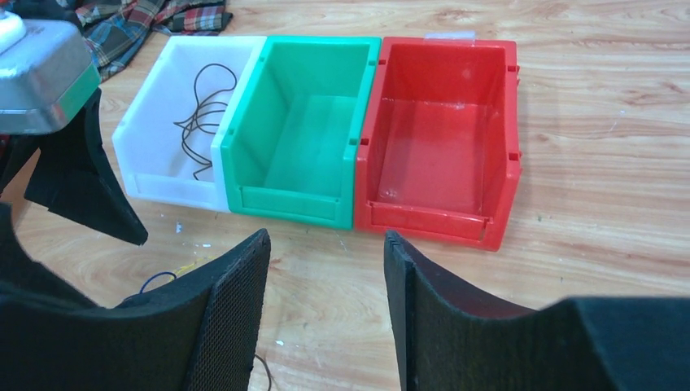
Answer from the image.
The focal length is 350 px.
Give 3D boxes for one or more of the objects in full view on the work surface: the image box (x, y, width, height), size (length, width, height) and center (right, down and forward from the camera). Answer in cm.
1. green plastic bin: [221, 36, 161, 193], [17.5, 11.8, 7.9], [-3.4, -5.9, 34.5] cm

